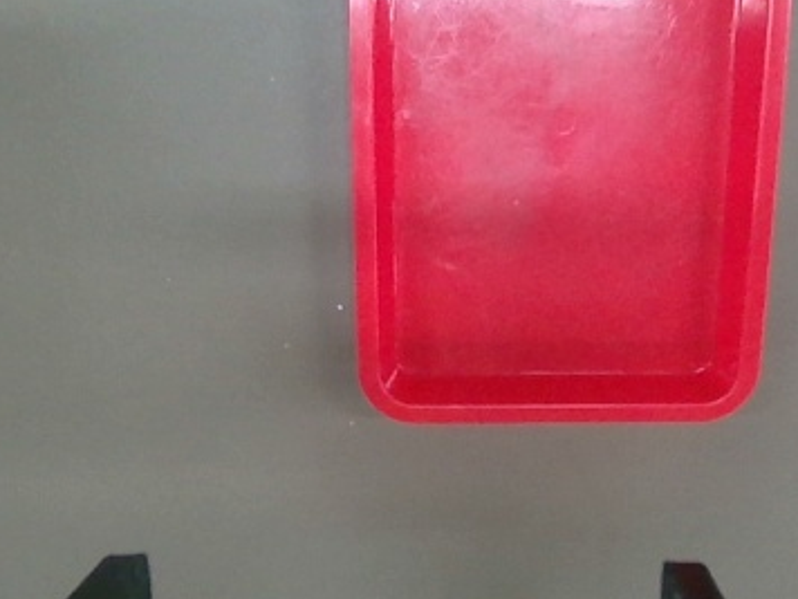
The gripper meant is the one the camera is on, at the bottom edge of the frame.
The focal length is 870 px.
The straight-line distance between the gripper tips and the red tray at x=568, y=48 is 17.1 in.
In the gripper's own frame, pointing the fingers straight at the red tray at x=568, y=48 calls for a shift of 3.0 in to the right and 5.9 in up.
